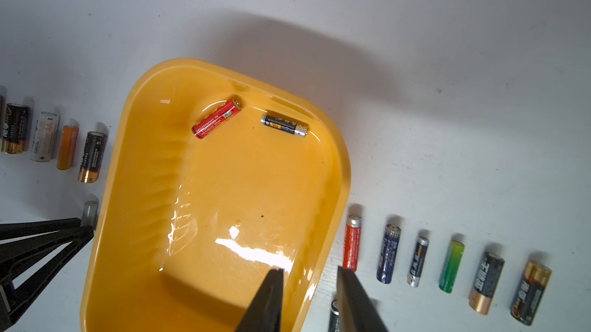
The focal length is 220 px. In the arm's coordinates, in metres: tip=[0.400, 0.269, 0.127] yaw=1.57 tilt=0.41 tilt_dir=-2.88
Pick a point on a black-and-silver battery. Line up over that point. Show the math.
Black-and-silver battery: pixel (299, 129)
Spot straight below the gripper: (320, 208)
Offset right in the image ≈ -0.019 m
Offset up in the image ≈ 0.064 m
Image right, in the arm's axes = (cos(yaw), sin(yaw)) = (cos(1.57), sin(1.57)) = (0.001, 1.000)
Image up, in the arm's axes = (-sin(yaw), cos(yaw)) = (-1.000, 0.001)
Move = offset right × image right + offset up × image up = -0.019 × (0.001, 1.000) + 0.064 × (-1.000, 0.001) = (-0.064, -0.019) m
Goal = tip + move = (0.400, 0.269) + (-0.064, -0.019) = (0.336, 0.250) m
Distance to move = √((-0.064)² + (-0.019)²) = 0.067 m
Lined up already (within 0.02 m)? 0.067 ≥ 0.02, so no
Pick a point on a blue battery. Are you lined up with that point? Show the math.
Blue battery: pixel (393, 232)
Spot straight below the gripper: (320, 208)
Offset right in the image ≈ 0.063 m
Offset up in the image ≈ -0.018 m
Image right, in the arm's axes = (cos(yaw), sin(yaw)) = (cos(1.57), sin(1.57)) = (0.001, 1.000)
Image up, in the arm's axes = (-sin(yaw), cos(yaw)) = (-1.000, 0.001)
Move = offset right × image right + offset up × image up = 0.063 × (0.001, 1.000) + (-0.018) × (-1.000, 0.001) = (0.018, 0.063) m
Goal = tip + move = (0.400, 0.269) + (0.018, 0.063) = (0.418, 0.332) m
Distance to move = √(0.018² + 0.063²) = 0.066 m
Lined up (within 0.02 m)? 0.066 ≥ 0.02, so no
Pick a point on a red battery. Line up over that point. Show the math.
Red battery: pixel (229, 109)
Spot straight below the gripper: (320, 208)
Offset right in the image ≈ -0.081 m
Offset up in the image ≈ 0.081 m
Image right, in the arm's axes = (cos(yaw), sin(yaw)) = (cos(1.57), sin(1.57)) = (0.001, 1.000)
Image up, in the arm's axes = (-sin(yaw), cos(yaw)) = (-1.000, 0.001)
Move = offset right × image right + offset up × image up = -0.081 × (0.001, 1.000) + 0.081 × (-1.000, 0.001) = (-0.081, -0.081) m
Goal = tip + move = (0.400, 0.269) + (-0.081, -0.081) = (0.319, 0.188) m
Distance to move = √((-0.081)² + (-0.081)²) = 0.115 m
Lined up already (within 0.02 m)? 0.115 ≥ 0.02, so no
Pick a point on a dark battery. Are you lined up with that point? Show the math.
Dark battery: pixel (537, 274)
Spot straight below the gripper: (320, 208)
Offset right in the image ≈ 0.180 m
Offset up in the image ≈ -0.047 m
Image right, in the arm's axes = (cos(yaw), sin(yaw)) = (cos(1.57), sin(1.57)) = (0.001, 1.000)
Image up, in the arm's axes = (-sin(yaw), cos(yaw)) = (-1.000, 0.001)
Move = offset right × image right + offset up × image up = 0.180 × (0.001, 1.000) + (-0.047) × (-1.000, 0.001) = (0.047, 0.180) m
Goal = tip + move = (0.400, 0.269) + (0.047, 0.180) = (0.447, 0.449) m
Distance to move = √(0.047² + 0.180²) = 0.186 m
Lined up (within 0.02 m)? 0.186 ≥ 0.02, so no
